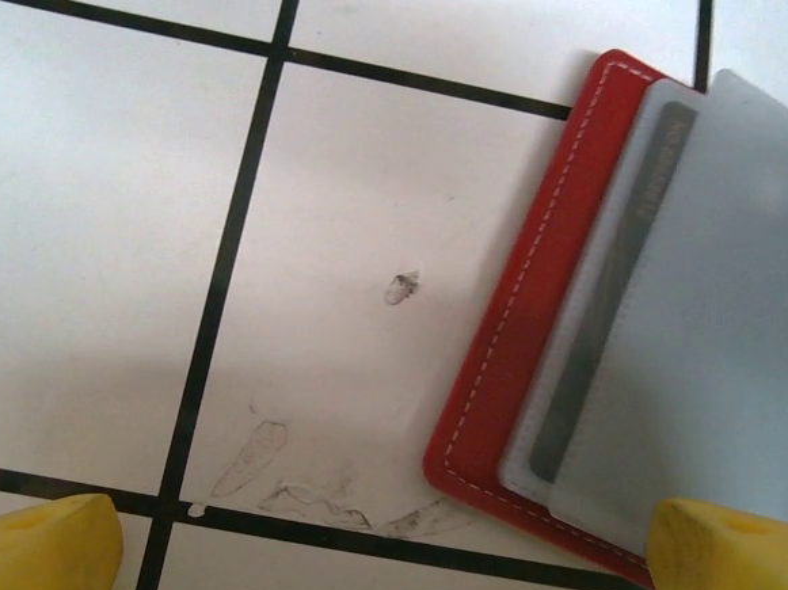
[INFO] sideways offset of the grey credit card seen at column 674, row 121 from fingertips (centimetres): right: 6
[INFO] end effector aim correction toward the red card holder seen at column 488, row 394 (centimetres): right: 2, up: 1
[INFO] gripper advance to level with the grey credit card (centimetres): 6
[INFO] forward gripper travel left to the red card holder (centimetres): 2
